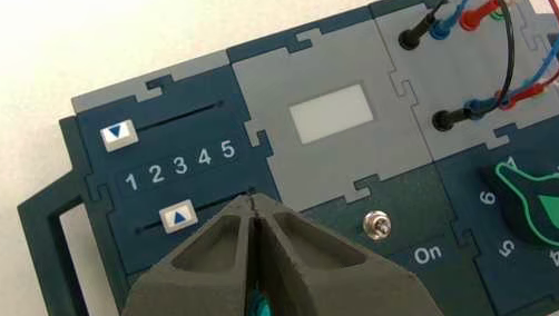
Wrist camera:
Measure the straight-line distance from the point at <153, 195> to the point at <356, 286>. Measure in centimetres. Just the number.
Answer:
21.0
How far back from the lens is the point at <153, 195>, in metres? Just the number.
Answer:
0.276
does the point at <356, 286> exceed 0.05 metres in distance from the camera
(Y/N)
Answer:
Y
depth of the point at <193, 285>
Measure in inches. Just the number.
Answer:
3.3
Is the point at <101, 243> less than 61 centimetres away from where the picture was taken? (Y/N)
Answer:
Y
